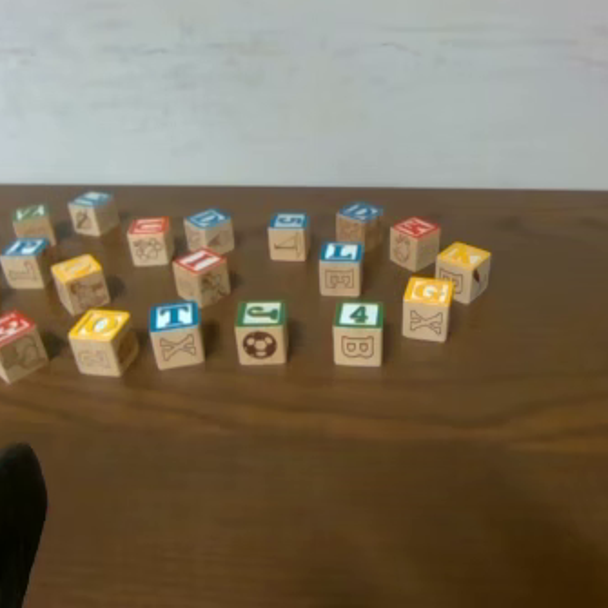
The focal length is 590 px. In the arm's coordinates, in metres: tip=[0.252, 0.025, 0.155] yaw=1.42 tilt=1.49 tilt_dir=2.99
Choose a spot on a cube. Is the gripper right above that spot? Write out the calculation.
Cube: at (463, 262)
Spot straight below the gripper: below the picture
Error right in the picture ~ 0.088 m
Error up in the picture ~ 0.309 m
Picture right, in the arm's axes = (cos(yaw), sin(yaw)) = (cos(1.42), sin(1.42)) = (0.150, 0.989)
Picture up, in the arm's axes = (-sin(yaw), cos(yaw)) = (-0.989, 0.150)
Move = error right * picture right + error up * picture up = 0.088 * (0.150, 0.989) + 0.309 * (-0.989, 0.150) = (-0.292, 0.133) m
Goal = tip + move = (0.252, 0.025) + (-0.292, 0.133) = (-0.040, 0.158) m
Length of the move = sqrt((-0.292)**2 + 0.133**2) = 0.321 m
Lined up (within 0.02 m)? 0.321 >= 0.02, so no
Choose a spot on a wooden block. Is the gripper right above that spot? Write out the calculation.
Wooden block: at (176, 329)
Spot straight below the gripper: below the picture
Error right in the picture ~ -0.102 m
Error up in the picture ~ 0.237 m
Picture right, in the arm's axes = (cos(yaw), sin(yaw)) = (cos(1.42), sin(1.42)) = (0.150, 0.989)
Picture up, in the arm's axes = (-sin(yaw), cos(yaw)) = (-0.989, 0.150)
Move = error right * picture right + error up * picture up = -0.102 * (0.150, 0.989) + 0.237 * (-0.989, 0.150) = (-0.250, -0.065) m
Goal = tip + move = (0.252, 0.025) + (-0.250, -0.065) = (0.002, -0.040) m
Length of the move = sqrt((-0.250)**2 + (-0.065)**2) = 0.258 m
Lined up (within 0.02 m)? 0.258 >= 0.02, so no
